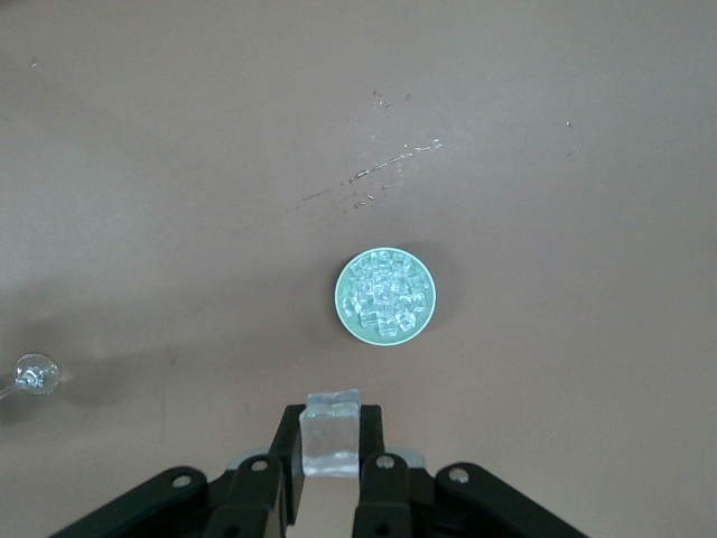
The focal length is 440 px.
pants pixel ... No pants in view.
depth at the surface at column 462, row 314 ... 63 cm.
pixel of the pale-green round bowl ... column 387, row 296
